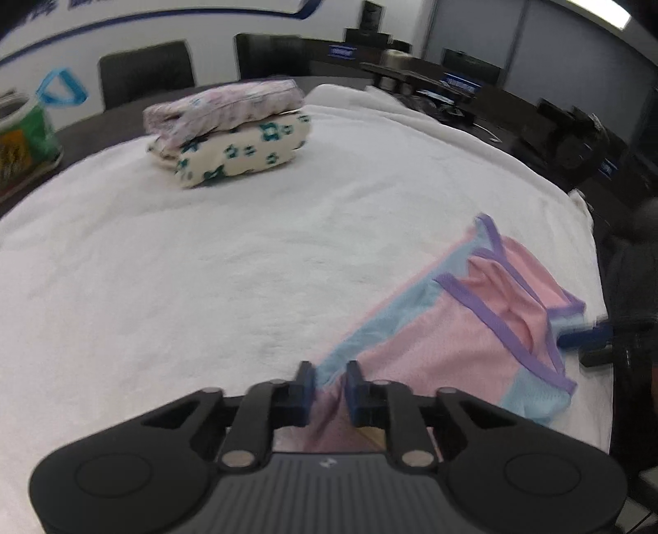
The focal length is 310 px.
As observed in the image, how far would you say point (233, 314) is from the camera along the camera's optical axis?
0.626 ft

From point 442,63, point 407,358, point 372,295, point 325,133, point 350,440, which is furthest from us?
point 442,63

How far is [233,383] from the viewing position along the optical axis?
0.522 ft

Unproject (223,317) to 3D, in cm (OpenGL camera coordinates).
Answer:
(-6.7, -1.3, -18.7)

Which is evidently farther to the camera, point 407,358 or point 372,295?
point 372,295

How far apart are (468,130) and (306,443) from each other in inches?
39.42

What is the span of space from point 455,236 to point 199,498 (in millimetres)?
318

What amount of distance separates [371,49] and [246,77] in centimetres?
151.0

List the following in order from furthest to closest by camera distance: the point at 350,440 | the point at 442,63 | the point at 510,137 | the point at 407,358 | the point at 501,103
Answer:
the point at 442,63
the point at 501,103
the point at 510,137
the point at 407,358
the point at 350,440

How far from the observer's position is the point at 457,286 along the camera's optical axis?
0.206 m

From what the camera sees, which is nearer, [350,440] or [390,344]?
[350,440]

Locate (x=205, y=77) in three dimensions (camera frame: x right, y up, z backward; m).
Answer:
(-1.024, 1.825, -1.904)

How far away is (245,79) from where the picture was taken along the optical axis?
121.1 centimetres

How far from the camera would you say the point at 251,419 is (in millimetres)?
77

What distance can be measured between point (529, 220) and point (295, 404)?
45.2 centimetres

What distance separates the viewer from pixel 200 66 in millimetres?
1807

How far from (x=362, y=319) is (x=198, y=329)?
0.106 m

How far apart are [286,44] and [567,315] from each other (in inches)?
71.32

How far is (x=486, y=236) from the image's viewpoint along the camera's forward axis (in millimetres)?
280

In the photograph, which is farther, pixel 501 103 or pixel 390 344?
pixel 501 103

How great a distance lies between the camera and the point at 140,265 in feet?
0.667

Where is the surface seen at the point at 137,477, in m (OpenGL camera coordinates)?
(-0.039, -0.037, -0.046)

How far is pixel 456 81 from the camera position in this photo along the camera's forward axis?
1.739m
